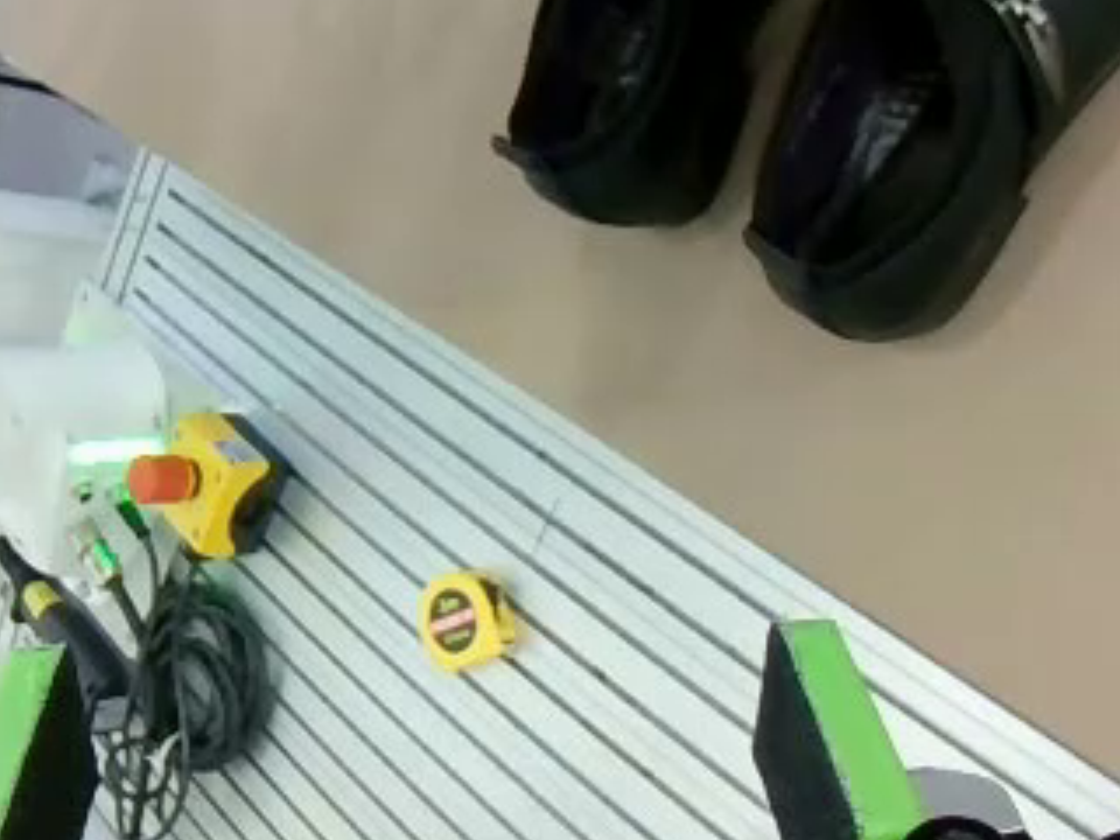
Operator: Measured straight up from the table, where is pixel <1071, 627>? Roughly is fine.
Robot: about 0.00 m
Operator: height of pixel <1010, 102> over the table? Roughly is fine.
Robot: about 0.07 m
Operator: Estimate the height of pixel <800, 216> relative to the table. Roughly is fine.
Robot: about 0.08 m
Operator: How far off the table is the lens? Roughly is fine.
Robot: about 0.46 m
